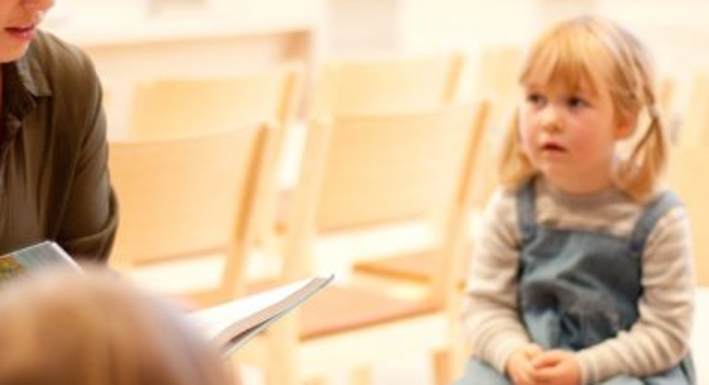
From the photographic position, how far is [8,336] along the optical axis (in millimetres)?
934

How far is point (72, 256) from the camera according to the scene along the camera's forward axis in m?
2.23

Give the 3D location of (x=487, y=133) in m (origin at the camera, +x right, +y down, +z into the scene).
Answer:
(0.24, -0.11, 3.47)

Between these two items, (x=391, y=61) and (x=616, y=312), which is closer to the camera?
(x=616, y=312)

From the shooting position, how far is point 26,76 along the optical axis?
217 cm

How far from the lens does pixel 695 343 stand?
484cm

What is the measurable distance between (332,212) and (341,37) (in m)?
3.87

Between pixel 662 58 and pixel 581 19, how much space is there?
12.5 feet

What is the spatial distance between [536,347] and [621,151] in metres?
0.30

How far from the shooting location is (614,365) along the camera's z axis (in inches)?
97.6

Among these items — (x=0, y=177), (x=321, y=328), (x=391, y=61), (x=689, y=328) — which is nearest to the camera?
(x=0, y=177)

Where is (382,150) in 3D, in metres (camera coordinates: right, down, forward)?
(0.05, -0.07, 3.26)

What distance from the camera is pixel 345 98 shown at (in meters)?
4.22

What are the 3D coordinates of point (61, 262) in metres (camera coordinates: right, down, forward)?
(-0.31, 0.07, 2.02)

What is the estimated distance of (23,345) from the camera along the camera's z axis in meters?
0.93

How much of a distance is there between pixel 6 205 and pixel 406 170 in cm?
127

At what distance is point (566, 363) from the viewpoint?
246 cm

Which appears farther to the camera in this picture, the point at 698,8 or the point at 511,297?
the point at 698,8

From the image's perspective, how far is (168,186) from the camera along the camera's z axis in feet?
9.62

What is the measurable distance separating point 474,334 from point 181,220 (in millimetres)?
598

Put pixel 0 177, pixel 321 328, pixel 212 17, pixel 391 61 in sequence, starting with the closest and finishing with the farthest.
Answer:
pixel 0 177, pixel 321 328, pixel 391 61, pixel 212 17

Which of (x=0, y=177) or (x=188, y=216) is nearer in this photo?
(x=0, y=177)

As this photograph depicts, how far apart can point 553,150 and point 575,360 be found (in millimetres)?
284
